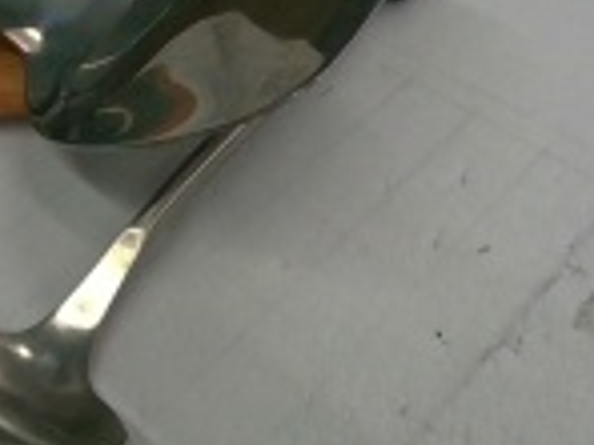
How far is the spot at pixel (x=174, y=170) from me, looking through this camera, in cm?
About 20.2 cm from the camera.
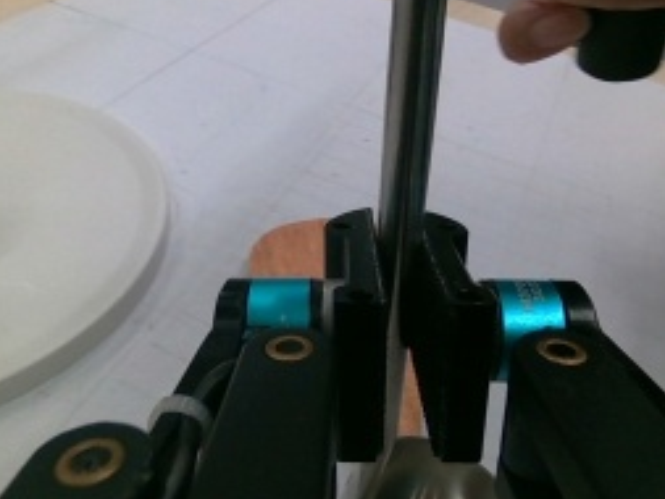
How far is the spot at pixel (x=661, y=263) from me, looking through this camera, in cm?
About 31.0 cm from the camera.
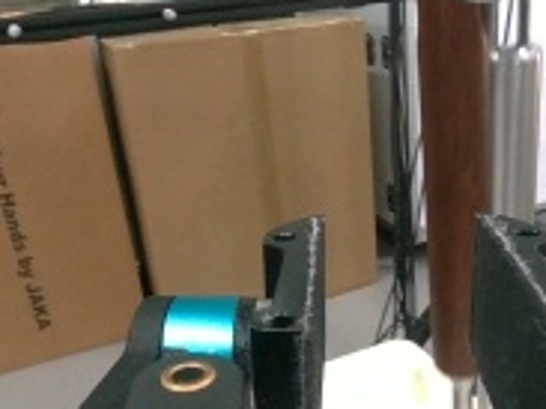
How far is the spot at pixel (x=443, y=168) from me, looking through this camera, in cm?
About 16.4 cm from the camera.
